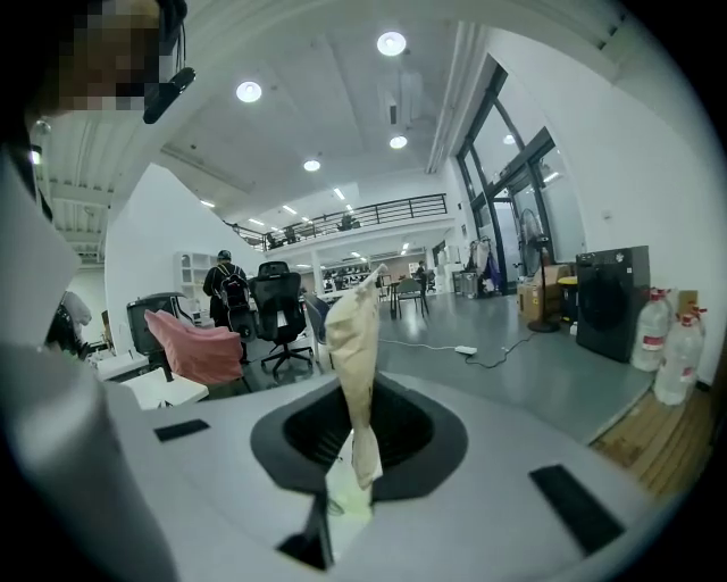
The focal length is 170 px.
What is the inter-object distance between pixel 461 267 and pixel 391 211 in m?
3.026

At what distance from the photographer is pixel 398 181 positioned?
18.725 feet

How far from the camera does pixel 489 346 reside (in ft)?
4.783

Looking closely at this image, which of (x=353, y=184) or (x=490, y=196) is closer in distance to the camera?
(x=490, y=196)

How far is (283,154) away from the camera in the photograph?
14.719ft

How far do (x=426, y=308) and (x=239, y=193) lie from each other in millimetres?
8175

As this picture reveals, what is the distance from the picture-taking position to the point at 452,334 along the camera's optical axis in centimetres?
197.1

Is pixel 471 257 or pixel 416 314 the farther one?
pixel 471 257

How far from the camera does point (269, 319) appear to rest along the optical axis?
1.557 meters

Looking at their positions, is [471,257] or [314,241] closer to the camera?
[471,257]

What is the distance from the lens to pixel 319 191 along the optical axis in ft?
20.857

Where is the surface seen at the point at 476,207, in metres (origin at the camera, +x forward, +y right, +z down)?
(3.970, 3.133, -2.245)

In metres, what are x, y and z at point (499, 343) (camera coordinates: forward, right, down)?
(1.443, 1.398, 0.570)

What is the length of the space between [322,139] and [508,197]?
5.404 m

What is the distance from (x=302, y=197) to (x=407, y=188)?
14.052 ft

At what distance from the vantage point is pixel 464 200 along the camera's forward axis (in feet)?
13.867

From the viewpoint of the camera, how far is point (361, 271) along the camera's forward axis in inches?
247.76

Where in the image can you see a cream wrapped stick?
[353, 329]
